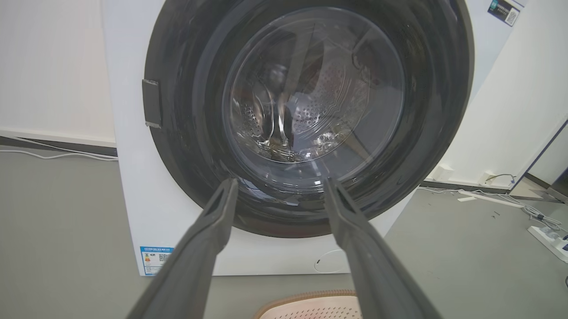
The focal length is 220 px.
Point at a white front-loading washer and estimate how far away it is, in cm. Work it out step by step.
Location: (278, 94)
Edge pixels: (116, 137), (452, 137)
Size in the image = 452 - 116 = 336 px
Real size ~ 54.0 cm
Distance from the camera = focal length * real size / size in the image = 220 * 54.0 / 336 = 35.4 cm
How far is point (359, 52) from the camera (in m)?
0.318
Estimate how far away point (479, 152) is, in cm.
97.7
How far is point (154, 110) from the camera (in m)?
0.271
